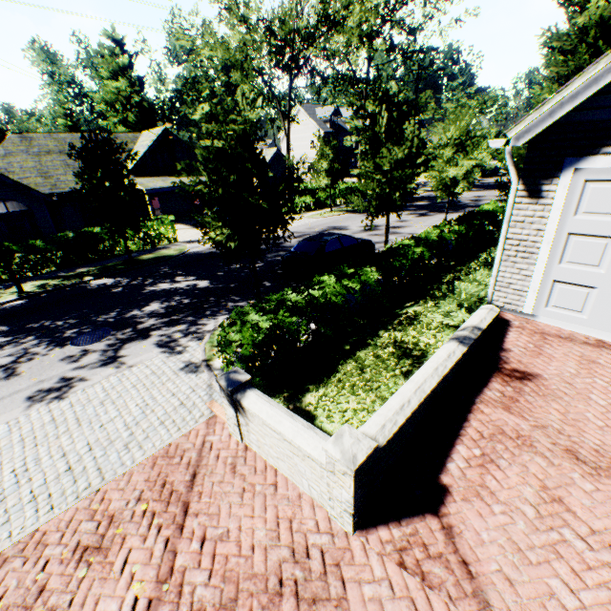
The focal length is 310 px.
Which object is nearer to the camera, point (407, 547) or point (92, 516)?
point (407, 547)

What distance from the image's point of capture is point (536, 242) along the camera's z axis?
5980 mm

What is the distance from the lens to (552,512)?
3.40 m

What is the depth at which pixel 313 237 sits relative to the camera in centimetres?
1319

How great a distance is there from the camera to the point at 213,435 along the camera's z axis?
19.3 ft

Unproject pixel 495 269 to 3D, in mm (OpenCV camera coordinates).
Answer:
(4158, -786, 6703)

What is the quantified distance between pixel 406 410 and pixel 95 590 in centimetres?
440

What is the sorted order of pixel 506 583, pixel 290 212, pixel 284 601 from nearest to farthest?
pixel 506 583, pixel 284 601, pixel 290 212

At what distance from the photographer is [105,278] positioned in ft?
49.6

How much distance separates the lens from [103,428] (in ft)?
20.5

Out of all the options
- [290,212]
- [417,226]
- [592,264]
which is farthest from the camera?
[417,226]

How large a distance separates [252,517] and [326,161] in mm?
25449

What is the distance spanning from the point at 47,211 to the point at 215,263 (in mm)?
16018

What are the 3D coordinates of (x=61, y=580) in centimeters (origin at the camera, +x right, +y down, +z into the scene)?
(-308, 348, 386)

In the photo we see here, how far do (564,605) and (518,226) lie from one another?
575 centimetres

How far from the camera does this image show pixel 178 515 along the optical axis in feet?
14.5

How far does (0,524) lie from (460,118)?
2327cm

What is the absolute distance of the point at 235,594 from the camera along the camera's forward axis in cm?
341

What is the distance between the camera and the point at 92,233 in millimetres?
17109

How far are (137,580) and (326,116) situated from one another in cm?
5437

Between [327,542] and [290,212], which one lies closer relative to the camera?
[327,542]

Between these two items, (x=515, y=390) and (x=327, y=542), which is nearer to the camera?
(x=327, y=542)

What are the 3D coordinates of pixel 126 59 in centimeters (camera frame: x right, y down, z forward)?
(-2877, -3951, 4909)
